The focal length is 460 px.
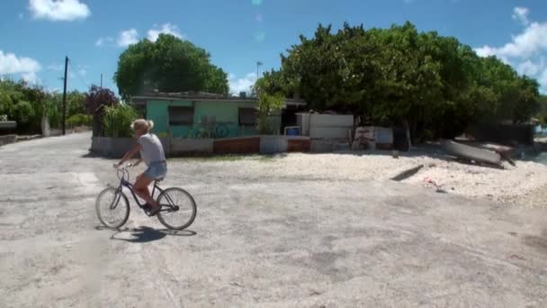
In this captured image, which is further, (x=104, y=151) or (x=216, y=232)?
(x=104, y=151)

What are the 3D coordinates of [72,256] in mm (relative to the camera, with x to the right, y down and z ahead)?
(-2453, 1246, 5629)

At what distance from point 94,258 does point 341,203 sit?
556 centimetres

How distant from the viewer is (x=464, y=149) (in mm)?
19500

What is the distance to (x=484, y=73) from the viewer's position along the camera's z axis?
36.0 metres

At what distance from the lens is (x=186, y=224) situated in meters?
6.95

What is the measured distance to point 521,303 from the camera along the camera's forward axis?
4883mm

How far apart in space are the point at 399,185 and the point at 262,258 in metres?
7.66

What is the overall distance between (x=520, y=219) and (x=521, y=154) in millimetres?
22979

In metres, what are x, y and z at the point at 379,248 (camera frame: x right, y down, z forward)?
(1.49, 1.33, 6.52)

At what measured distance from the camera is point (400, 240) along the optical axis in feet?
23.0

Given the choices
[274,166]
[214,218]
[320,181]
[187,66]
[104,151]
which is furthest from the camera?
[187,66]

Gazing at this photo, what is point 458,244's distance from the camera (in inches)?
279

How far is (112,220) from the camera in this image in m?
7.06

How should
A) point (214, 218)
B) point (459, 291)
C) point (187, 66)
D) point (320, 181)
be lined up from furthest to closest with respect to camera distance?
point (187, 66), point (320, 181), point (214, 218), point (459, 291)

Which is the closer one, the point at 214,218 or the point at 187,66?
the point at 214,218

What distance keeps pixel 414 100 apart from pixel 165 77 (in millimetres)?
31288

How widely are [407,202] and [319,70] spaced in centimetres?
1226

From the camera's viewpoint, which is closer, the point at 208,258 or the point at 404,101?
the point at 208,258

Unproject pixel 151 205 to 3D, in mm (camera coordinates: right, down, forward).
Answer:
(-1782, 756, 6746)

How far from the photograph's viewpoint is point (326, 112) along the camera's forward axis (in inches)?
851

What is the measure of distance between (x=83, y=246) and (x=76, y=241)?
0.27 meters

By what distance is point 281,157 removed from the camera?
17.7 meters
